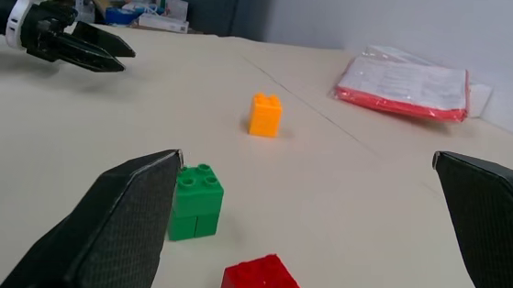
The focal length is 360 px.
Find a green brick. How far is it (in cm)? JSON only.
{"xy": [200, 192], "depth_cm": 22.7}
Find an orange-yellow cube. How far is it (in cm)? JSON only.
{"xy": [266, 108], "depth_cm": 39.2}
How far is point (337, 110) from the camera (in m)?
0.546
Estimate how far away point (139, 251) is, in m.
0.074
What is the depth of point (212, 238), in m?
0.245
